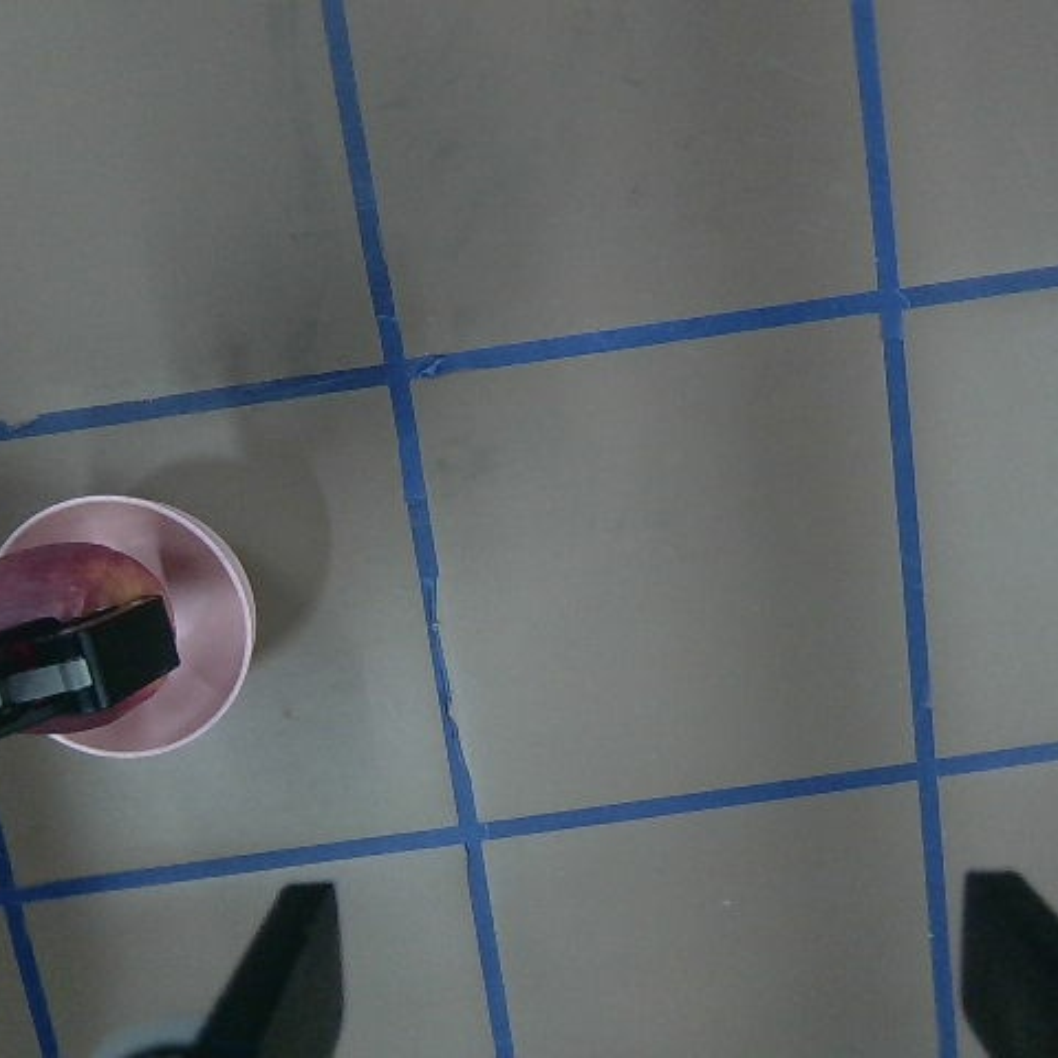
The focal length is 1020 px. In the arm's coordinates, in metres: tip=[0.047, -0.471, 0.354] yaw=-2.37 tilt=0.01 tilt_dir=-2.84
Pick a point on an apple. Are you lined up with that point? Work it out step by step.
Apple: at (62, 583)
Spot straight below the gripper: (590, 569)
Gap right in the picture ≈ -0.185 m
Gap up in the picture ≈ 0.024 m
Picture right, in the arm's axes = (cos(yaw), sin(yaw)) = (cos(-2.37), sin(-2.37)) = (-0.717, -0.697)
Picture up, in the arm's axes = (-sin(yaw), cos(yaw)) = (0.697, -0.717)
Move = gap right · picture right + gap up · picture up = -0.185 · (-0.717, -0.697) + 0.024 · (0.697, -0.717) = (0.149, 0.112) m
Target = tip + move = (0.047, -0.471) + (0.149, 0.112) = (0.196, -0.359) m
Length of the move = √(0.149² + 0.112²) = 0.186 m
Lined up (within 0.02 m)? 0.186 ≥ 0.02, so no
